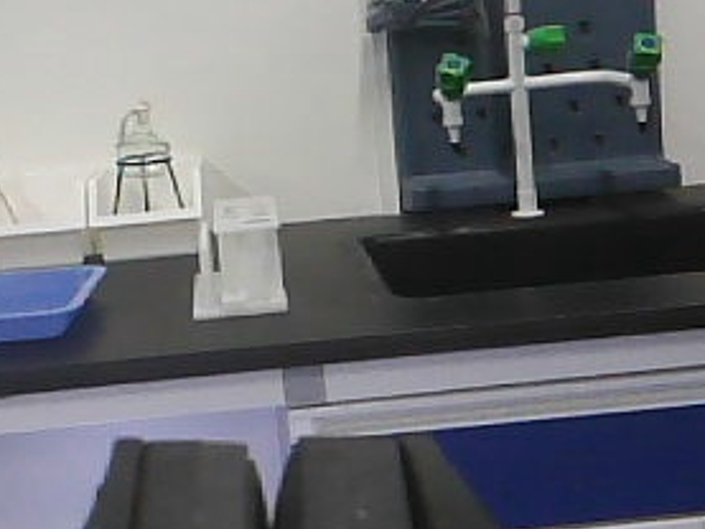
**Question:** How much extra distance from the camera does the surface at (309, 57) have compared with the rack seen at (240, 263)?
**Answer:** 0.56 meters.

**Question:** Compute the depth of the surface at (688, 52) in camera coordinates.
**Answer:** 1.95 meters.

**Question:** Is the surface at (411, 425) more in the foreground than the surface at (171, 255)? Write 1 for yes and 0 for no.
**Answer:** 1

